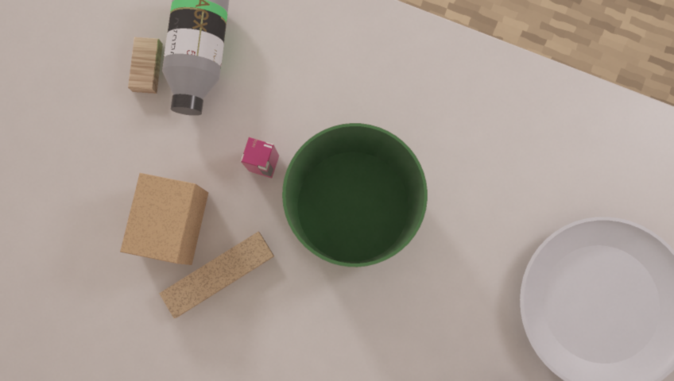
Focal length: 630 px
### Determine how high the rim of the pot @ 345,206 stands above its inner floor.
3.6 in

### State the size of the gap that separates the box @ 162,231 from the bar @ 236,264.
0.3 in

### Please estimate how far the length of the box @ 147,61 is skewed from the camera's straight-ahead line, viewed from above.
7 deg

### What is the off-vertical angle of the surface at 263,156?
89 deg

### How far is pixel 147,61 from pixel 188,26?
2.6 in

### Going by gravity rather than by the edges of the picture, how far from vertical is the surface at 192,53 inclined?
76 deg

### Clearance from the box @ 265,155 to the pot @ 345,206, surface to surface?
1.0 in

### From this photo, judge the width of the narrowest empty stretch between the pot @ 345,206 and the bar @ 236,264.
1.3 in

